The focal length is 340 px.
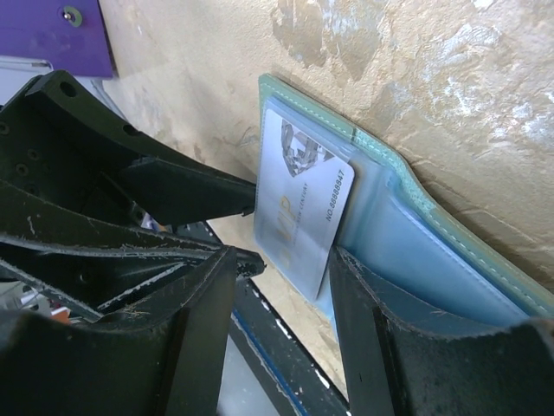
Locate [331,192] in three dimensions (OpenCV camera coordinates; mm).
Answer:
(19, -8, 132)

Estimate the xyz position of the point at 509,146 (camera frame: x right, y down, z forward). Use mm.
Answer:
(56, -17, 84)

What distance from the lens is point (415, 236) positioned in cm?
10.6

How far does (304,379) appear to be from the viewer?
237 mm

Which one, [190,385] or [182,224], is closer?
[190,385]

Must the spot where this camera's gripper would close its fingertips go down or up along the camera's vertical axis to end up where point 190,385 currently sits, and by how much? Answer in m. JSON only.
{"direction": "down", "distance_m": 0.023}

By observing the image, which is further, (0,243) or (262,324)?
(262,324)

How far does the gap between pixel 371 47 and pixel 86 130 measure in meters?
0.133

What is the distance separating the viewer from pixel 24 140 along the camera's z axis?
14.8cm

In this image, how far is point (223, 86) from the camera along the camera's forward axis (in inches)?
7.93

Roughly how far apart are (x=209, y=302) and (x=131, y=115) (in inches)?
16.60

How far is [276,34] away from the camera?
5.74 inches

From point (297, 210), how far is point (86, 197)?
0.108 metres

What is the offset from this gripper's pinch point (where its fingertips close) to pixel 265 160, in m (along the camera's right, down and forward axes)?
(-0.008, -0.043, 0.015)

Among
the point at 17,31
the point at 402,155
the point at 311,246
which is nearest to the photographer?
the point at 402,155

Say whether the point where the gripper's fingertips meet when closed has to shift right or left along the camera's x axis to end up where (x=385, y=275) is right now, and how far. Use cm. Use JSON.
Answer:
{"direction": "right", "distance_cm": 3.8}

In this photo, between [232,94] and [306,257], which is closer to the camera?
[306,257]

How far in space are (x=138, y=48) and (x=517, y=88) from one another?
34.0 centimetres

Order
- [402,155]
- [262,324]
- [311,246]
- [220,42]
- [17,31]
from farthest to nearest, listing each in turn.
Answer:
[17,31], [262,324], [220,42], [311,246], [402,155]

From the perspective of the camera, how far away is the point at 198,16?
0.199 meters

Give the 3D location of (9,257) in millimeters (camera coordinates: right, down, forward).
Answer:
(-104, 17, 127)

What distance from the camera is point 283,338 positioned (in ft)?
0.805

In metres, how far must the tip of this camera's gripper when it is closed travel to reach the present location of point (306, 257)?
0.020

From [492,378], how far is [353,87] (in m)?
0.103

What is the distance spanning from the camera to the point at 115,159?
0.171 meters

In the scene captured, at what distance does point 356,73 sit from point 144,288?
0.130 m

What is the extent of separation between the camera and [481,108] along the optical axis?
0.285 ft
